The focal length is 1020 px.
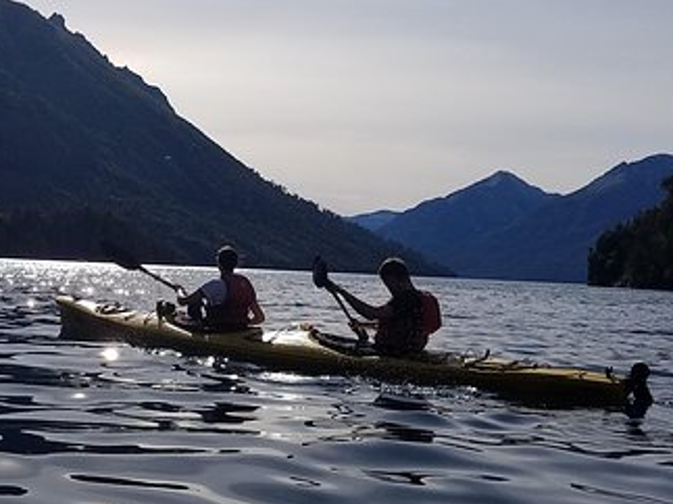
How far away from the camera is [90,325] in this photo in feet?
74.6

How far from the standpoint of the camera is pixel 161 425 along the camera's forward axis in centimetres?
1234

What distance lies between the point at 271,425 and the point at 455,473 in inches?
113

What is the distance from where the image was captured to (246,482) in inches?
377

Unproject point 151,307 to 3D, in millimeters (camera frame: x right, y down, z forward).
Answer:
(-7928, 2391, 43218)

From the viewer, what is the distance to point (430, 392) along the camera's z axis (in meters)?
16.6

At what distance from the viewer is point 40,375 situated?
16.5 meters

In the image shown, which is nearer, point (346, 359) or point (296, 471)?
point (296, 471)

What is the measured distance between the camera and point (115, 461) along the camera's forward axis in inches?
398

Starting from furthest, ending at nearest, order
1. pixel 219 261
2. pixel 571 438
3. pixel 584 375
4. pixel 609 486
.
pixel 219 261 → pixel 584 375 → pixel 571 438 → pixel 609 486

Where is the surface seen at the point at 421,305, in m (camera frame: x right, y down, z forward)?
(1.37, 0.89, 17.49)

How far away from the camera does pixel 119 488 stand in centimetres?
895

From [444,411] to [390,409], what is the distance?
77 centimetres

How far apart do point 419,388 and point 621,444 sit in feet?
13.6

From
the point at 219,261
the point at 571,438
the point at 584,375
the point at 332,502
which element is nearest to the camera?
the point at 332,502

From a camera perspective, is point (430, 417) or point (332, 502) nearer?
point (332, 502)

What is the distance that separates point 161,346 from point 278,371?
12.3 ft

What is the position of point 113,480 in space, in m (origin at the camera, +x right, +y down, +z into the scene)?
(-2.05, 2.11, 9.27)

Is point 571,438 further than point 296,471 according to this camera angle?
Yes

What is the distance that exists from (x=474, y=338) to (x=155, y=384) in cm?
1681

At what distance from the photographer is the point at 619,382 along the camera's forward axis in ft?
51.6

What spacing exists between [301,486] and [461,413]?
5700 millimetres

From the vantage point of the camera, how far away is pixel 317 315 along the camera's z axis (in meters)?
42.5
